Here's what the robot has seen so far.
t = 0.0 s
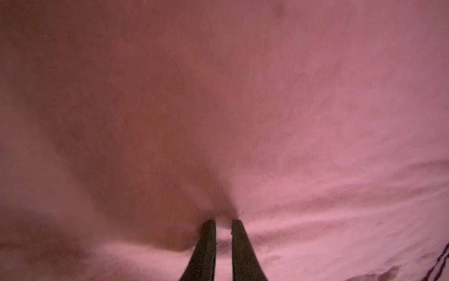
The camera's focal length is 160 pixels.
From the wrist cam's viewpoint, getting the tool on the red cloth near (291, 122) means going up.
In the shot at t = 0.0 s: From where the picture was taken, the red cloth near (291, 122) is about 7.8 cm away.
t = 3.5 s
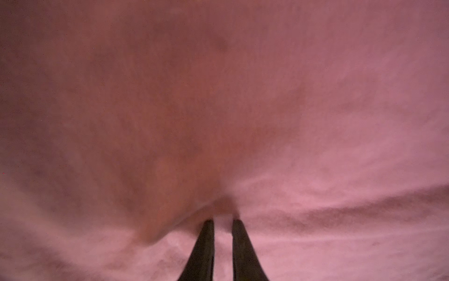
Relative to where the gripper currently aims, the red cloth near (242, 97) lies 0.9 cm to the right and 7.2 cm up.
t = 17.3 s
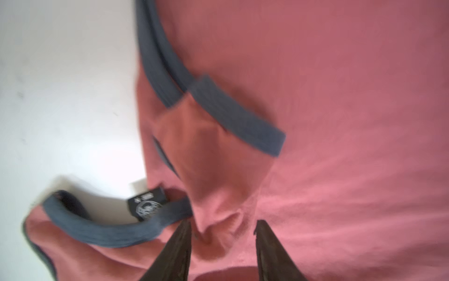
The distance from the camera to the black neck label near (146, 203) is 14.4 cm.
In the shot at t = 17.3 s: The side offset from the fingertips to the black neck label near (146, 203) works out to 6.9 cm to the left.
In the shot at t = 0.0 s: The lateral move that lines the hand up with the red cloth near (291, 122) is 3.5 cm to the right.
